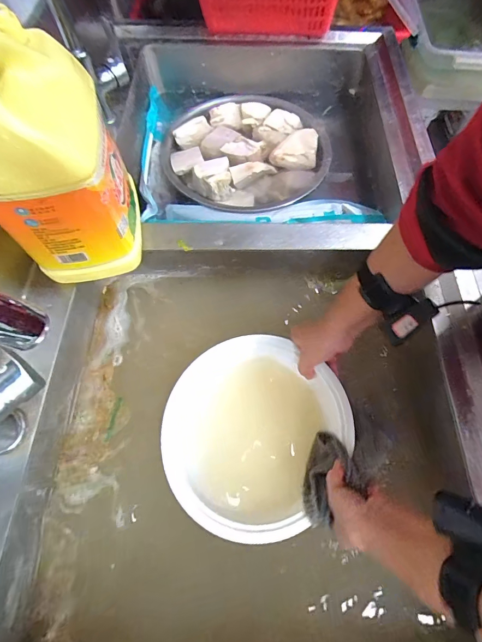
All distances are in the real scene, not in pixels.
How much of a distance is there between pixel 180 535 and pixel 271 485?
13.0 cm

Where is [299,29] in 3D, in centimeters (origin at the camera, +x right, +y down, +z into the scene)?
(13.9, -67.7, 75.0)

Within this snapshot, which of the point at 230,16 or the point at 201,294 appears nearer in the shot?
the point at 201,294

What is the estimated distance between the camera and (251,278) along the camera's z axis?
640mm

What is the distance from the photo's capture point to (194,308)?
24.78 inches

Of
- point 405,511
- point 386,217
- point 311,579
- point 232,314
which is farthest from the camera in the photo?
point 386,217

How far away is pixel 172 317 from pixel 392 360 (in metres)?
0.363

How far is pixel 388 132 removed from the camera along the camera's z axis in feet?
2.138

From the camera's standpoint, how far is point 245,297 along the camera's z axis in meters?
0.634

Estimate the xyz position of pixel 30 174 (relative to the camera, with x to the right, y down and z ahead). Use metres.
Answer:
(-0.197, -0.145, 0.356)

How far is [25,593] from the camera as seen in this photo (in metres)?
0.484

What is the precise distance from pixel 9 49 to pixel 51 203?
0.474ft

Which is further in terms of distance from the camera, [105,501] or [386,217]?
[386,217]

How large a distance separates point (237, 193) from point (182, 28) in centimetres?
42.7

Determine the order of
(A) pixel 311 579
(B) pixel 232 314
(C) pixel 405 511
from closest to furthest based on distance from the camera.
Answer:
(C) pixel 405 511 → (A) pixel 311 579 → (B) pixel 232 314

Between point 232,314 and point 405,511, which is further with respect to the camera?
point 232,314

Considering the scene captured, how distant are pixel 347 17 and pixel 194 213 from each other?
0.857 metres

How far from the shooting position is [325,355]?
0.509m

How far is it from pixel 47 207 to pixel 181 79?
692 millimetres

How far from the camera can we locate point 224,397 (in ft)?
1.835

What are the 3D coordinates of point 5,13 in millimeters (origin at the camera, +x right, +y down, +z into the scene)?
(-238, -319, 364)

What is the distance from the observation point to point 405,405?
0.548 metres

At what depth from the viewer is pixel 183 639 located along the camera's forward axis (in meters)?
0.461
